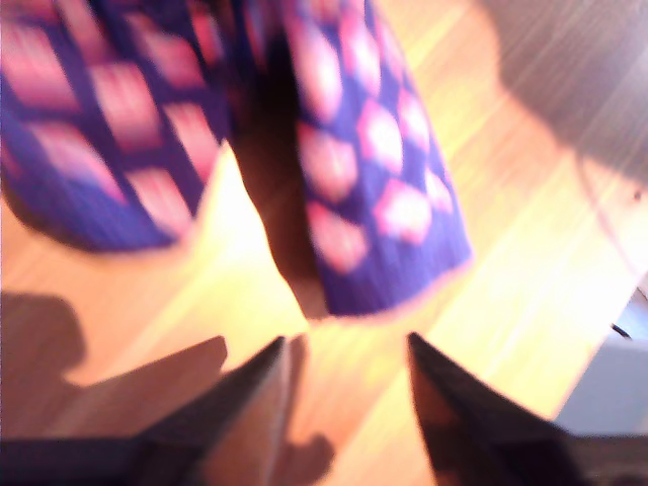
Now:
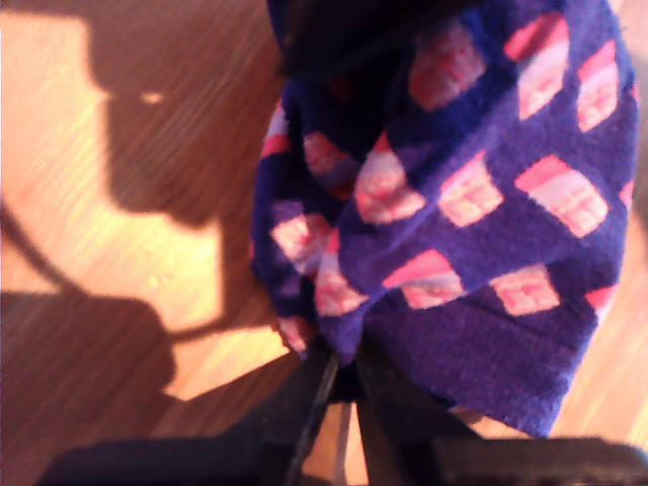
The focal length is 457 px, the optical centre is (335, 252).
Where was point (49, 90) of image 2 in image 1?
out of view
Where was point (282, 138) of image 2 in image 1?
out of view
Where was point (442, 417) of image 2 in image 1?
on the gripper
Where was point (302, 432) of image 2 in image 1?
on the gripper
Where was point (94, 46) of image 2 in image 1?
out of view
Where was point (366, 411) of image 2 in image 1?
on the gripper
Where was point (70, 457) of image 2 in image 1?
on the gripper
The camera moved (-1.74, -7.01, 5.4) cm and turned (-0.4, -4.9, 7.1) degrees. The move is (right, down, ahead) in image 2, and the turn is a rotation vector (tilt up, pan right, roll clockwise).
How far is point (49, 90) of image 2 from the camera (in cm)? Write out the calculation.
In image 1: out of view, so can't triangulate
Depth ~ 11.5 cm
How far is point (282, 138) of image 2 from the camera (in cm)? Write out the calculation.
In image 1: out of view, so can't triangulate
Depth ~ 12.2 cm
